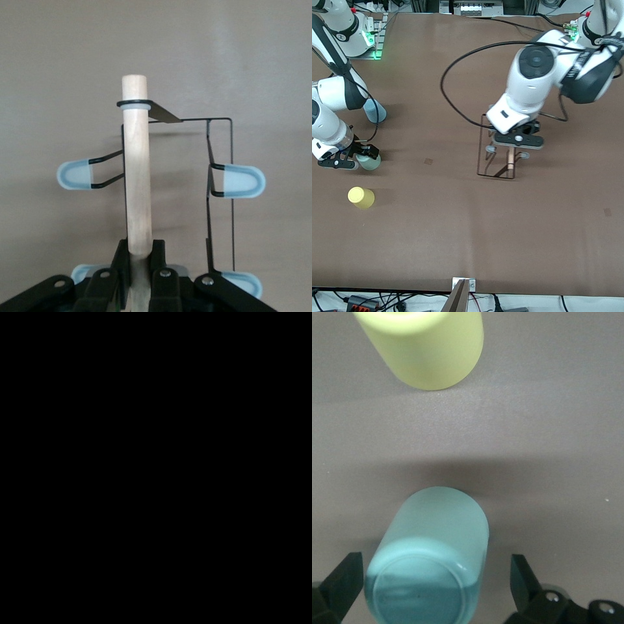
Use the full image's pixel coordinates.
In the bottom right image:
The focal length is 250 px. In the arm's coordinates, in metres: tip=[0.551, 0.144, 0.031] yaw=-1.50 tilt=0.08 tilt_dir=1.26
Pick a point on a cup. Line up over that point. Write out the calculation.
Cup: at (431, 559)
Going straight down, the gripper lands at: (439, 560)
Error right in the image ≈ 0.004 m
Error up in the image ≈ 0.024 m
Image right, in the arm's axes = (cos(yaw), sin(yaw)) = (cos(-1.50), sin(-1.50)) = (0.071, -0.997)
Image up, in the arm's axes = (-sin(yaw), cos(yaw)) = (0.997, 0.071)
Move = error right · image right + error up · image up = 0.004 · (0.071, -0.997) + 0.024 · (0.997, 0.071) = (0.024, -0.002) m
Goal = tip + move = (0.551, 0.144) + (0.024, -0.002) = (0.575, 0.142) m
Distance to move = √(0.024² + (-0.002)²) = 0.024 m
Lined up before the move (within 0.02 m)? 0.024 ≥ 0.02, so no
